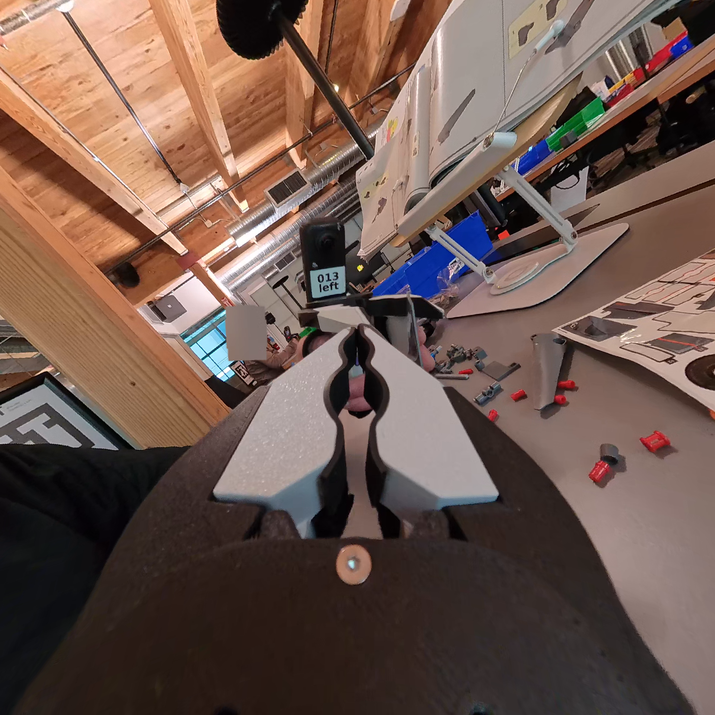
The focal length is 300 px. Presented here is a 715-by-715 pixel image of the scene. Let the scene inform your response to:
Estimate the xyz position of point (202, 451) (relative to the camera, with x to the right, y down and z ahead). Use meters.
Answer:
(-0.038, 0.023, 0.073)

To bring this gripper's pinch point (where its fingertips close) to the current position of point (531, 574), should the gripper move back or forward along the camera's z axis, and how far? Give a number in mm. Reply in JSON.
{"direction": "back", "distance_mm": 104}

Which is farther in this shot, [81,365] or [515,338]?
[81,365]

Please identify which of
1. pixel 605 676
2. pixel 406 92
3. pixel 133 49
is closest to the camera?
pixel 605 676

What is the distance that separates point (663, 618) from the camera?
0.10 metres

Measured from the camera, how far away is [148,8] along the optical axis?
222.9 cm

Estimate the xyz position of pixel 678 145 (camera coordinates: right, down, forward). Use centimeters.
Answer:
(302.4, -199.9, 282.8)

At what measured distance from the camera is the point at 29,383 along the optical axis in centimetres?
73.5

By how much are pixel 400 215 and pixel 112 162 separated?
161.86 inches

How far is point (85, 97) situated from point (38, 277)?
3.02 metres

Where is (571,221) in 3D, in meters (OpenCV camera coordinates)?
(0.377, -0.240, 0.529)

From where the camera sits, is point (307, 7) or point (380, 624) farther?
point (307, 7)

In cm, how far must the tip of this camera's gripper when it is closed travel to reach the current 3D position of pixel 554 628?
12.5

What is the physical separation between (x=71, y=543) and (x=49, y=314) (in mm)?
649

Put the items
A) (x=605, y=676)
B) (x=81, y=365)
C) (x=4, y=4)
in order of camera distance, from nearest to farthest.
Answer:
(x=605, y=676) → (x=81, y=365) → (x=4, y=4)

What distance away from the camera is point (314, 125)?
15.984ft

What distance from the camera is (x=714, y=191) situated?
297 mm

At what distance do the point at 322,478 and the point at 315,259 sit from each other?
0.27 meters

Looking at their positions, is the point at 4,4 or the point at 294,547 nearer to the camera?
the point at 294,547

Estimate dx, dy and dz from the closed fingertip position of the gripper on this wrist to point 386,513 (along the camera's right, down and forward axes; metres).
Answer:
(0.021, 0.130, 0.070)

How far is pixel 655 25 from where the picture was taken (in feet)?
11.02

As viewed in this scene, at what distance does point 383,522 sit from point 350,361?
0.493ft

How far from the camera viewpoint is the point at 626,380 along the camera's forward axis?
0.602 feet

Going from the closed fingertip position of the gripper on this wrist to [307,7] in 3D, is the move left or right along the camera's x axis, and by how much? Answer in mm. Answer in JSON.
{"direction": "left", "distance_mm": 467}

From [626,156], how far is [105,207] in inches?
228.72

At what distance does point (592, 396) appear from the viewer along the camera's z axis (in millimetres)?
190

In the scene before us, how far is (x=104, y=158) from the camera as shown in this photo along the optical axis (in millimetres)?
3024
